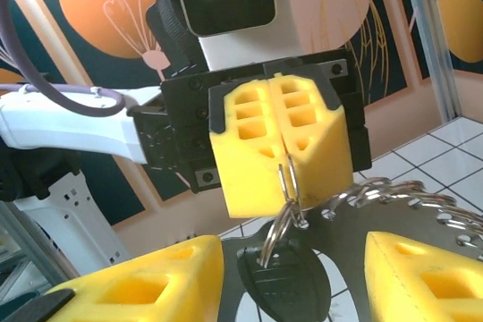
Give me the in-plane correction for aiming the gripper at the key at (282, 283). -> left: 3 millimeters; down: 35 millimeters
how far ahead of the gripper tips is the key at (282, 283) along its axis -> 18 millimeters
